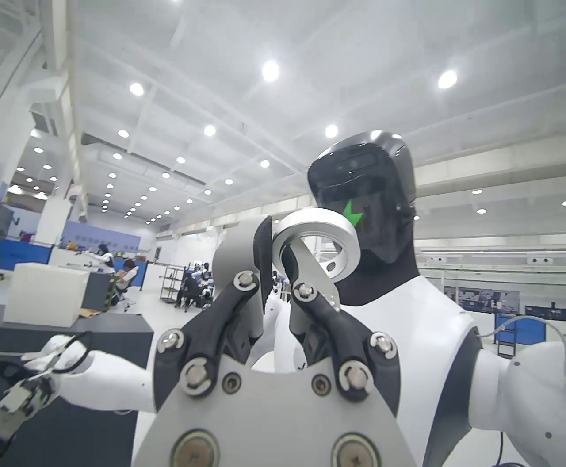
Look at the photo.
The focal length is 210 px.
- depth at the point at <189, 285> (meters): 5.31
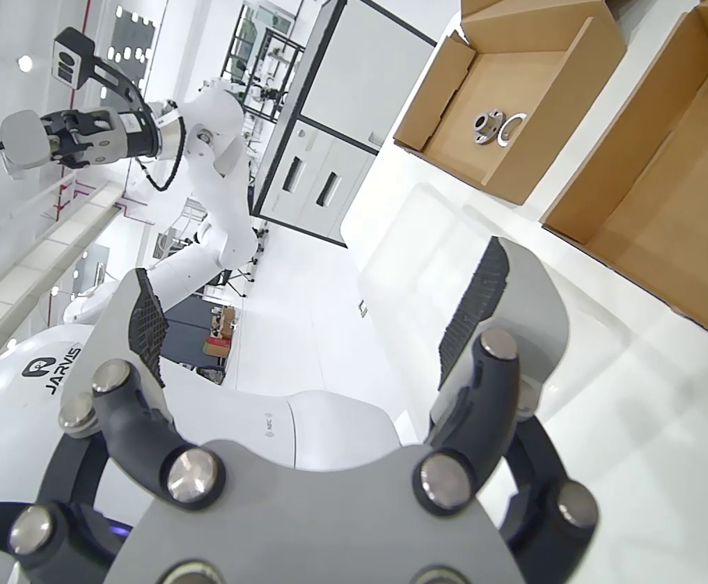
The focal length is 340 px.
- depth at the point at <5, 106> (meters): 3.27
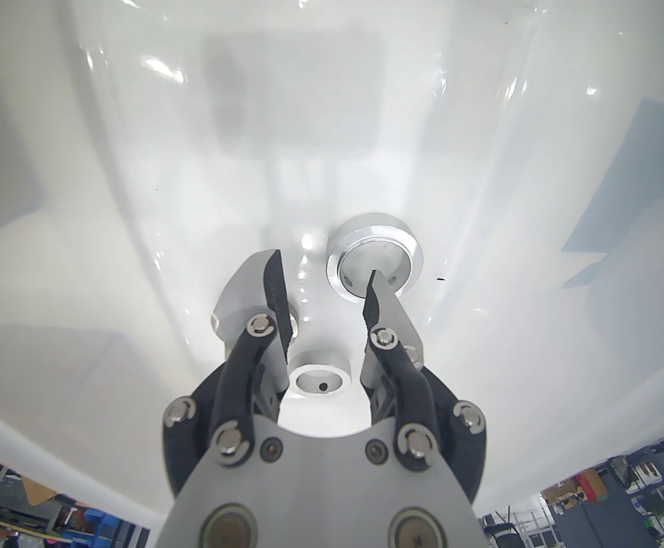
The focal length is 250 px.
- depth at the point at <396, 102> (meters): 0.10
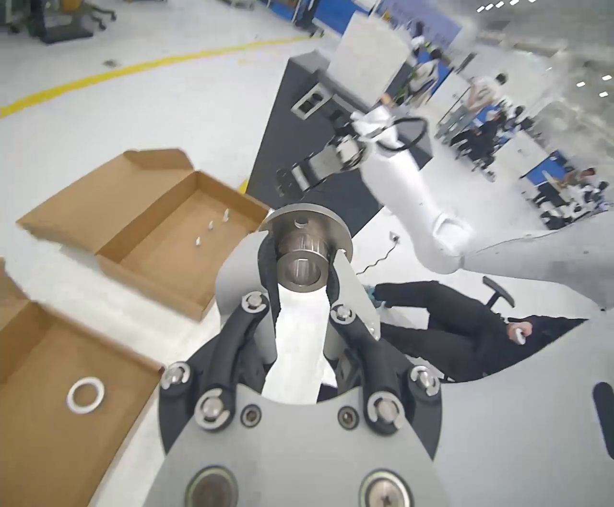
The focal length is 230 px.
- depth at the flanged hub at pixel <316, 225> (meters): 0.13
